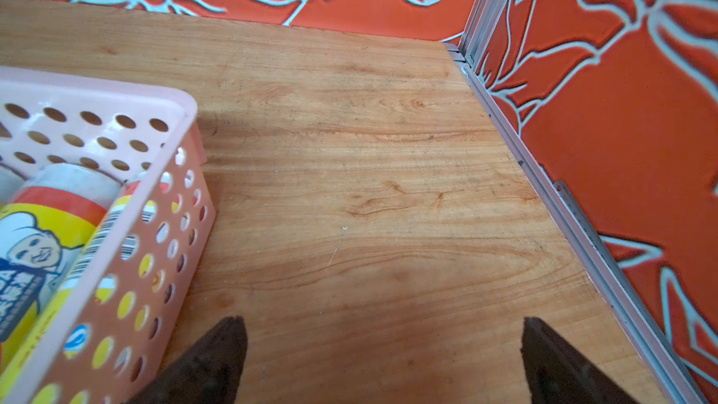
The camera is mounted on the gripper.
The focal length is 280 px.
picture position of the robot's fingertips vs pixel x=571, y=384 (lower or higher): Higher.
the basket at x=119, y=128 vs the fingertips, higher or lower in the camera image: Higher.
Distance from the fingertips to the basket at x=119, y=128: 6.6in.
